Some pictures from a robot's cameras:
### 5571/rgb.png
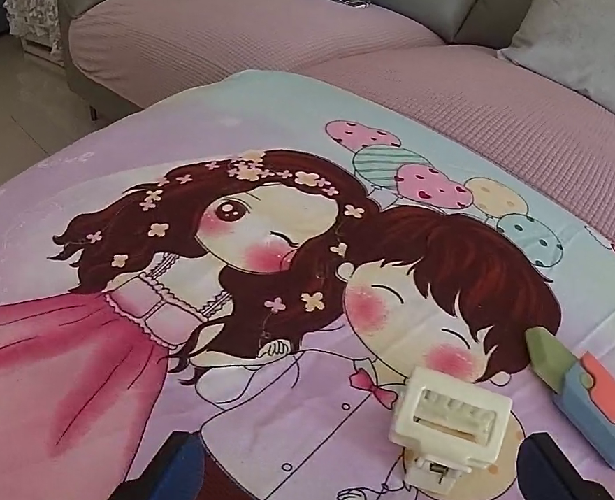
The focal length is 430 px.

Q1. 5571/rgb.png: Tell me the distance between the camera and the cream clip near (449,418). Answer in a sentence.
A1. The estimated depth of the cream clip near (449,418) from the camera is 7.0 inches.

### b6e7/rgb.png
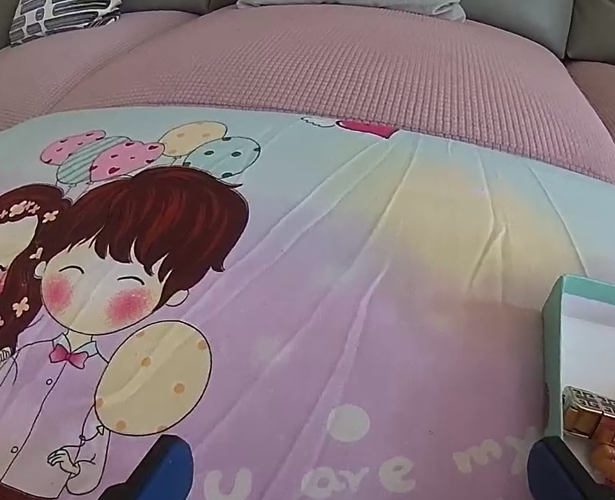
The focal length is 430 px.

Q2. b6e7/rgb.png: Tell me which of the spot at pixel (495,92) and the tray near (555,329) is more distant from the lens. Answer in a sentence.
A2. As for the spot at pixel (495,92) and the tray near (555,329), the farther away is the spot at pixel (495,92).

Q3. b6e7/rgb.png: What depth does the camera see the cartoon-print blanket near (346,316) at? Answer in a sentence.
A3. The distance from the camera to the cartoon-print blanket near (346,316) comes out to 8.6 inches.

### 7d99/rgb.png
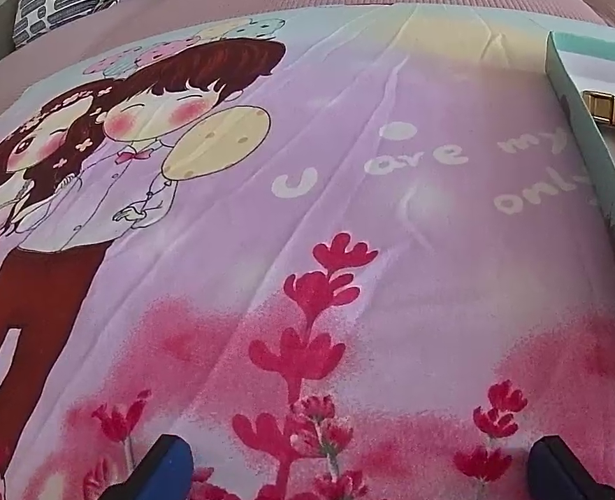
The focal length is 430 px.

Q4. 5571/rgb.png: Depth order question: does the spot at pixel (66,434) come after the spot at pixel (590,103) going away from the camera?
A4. no

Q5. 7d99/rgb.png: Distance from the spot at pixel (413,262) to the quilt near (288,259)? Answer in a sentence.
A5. The estimated distance from the spot at pixel (413,262) to the quilt near (288,259) is 1.8 inches.

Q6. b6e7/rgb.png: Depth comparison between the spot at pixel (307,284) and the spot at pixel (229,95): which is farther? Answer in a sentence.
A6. Comparing the spot at pixel (307,284) with the spot at pixel (229,95), the object at greater depth is the spot at pixel (229,95).

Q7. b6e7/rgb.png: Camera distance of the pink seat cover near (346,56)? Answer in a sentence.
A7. The range from the camera to the pink seat cover near (346,56) is 19.4 inches.

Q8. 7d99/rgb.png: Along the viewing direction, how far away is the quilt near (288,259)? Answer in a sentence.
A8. The depth at the quilt near (288,259) is 6.4 inches.

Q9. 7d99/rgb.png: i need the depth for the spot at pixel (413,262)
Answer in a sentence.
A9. The estimated depth of the spot at pixel (413,262) from the camera is 6.0 inches.

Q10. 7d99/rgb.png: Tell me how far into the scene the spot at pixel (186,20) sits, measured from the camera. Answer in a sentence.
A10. The spot at pixel (186,20) has a depth from the camera of 19.6 inches.

